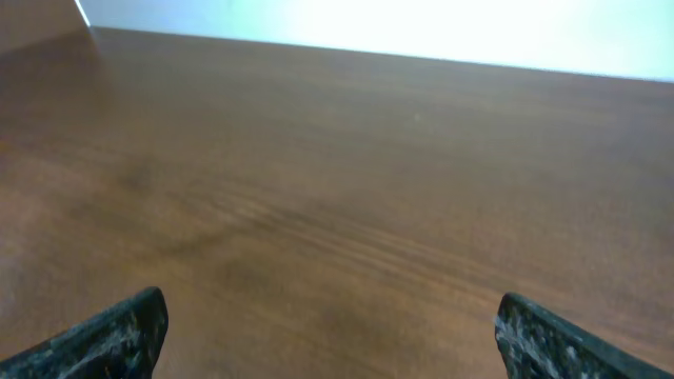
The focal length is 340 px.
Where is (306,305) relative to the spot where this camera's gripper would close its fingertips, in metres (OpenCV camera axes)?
(-0.019, 0.047, 0.142)

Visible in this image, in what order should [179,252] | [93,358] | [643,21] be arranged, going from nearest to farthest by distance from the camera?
[93,358] → [179,252] → [643,21]

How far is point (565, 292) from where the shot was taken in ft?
0.757

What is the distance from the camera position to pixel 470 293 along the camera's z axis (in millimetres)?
235

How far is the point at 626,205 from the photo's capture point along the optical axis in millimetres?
288

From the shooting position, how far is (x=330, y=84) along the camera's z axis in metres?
0.508

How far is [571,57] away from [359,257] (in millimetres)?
447

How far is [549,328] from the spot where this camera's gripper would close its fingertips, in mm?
52

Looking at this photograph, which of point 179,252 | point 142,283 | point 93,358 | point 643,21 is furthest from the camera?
point 643,21

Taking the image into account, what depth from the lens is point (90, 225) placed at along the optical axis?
310mm

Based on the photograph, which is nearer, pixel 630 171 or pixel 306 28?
pixel 630 171

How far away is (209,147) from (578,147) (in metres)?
0.402

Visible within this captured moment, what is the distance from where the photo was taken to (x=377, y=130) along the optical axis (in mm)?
404

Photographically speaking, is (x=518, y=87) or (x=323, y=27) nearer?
(x=518, y=87)

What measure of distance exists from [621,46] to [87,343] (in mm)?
610

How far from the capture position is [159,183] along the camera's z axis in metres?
0.352

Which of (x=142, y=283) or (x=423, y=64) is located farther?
(x=423, y=64)

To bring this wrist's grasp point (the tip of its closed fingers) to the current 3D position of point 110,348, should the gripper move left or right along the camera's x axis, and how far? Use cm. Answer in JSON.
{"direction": "left", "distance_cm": 4.6}

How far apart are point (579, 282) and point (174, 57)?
70.2cm

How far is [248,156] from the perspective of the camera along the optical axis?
0.378 metres

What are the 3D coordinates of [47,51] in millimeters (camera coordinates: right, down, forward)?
(-615, -294, 727)

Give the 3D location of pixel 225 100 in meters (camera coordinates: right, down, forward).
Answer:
(-0.155, -0.125, 0.489)

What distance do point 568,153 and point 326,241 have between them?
0.266m

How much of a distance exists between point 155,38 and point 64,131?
15.63 inches

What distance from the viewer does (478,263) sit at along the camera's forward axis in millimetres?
253

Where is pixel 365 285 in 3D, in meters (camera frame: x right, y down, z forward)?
(0.023, 0.070, 0.245)

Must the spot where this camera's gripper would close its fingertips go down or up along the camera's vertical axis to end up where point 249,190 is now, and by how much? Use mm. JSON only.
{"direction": "up", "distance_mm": 33}
